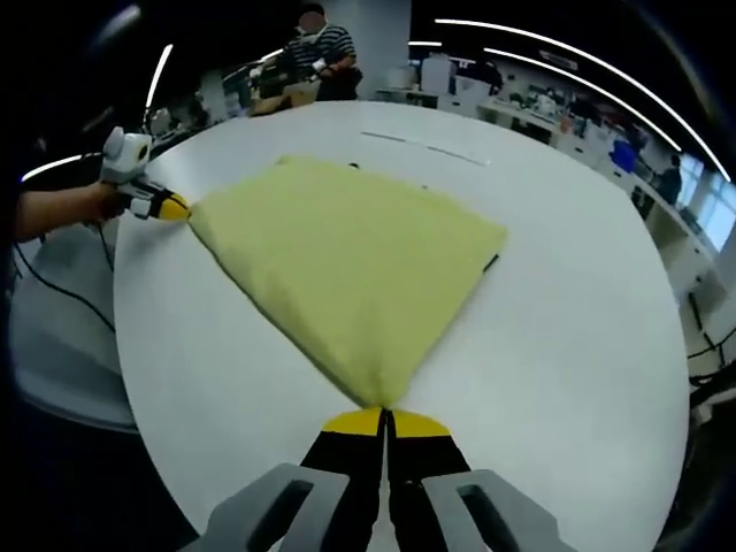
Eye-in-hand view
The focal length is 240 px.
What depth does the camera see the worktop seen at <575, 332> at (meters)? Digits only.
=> 0.152
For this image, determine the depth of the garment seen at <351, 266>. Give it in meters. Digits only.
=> 0.183
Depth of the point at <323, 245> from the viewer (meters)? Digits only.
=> 0.198
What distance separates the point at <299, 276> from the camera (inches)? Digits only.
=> 6.9
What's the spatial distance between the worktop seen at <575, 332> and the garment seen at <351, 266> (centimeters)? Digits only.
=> 19.1
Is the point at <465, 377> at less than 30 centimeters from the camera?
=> Yes.
